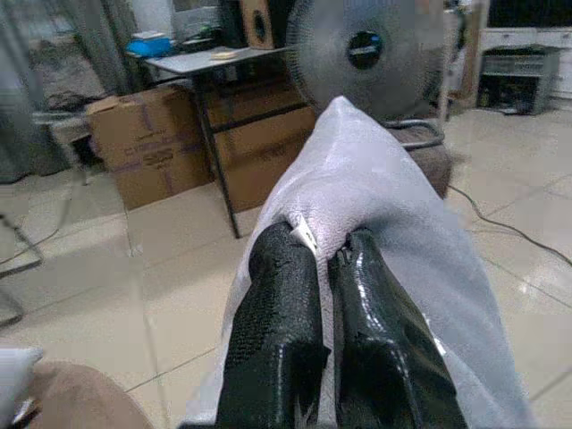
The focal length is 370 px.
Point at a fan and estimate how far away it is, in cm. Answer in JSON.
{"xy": [372, 53], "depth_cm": 97.6}
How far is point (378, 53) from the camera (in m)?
0.975
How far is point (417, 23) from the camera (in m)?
0.984
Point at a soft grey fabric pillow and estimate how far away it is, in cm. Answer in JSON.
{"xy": [16, 361], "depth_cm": 55.9}
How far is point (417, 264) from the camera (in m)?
0.110
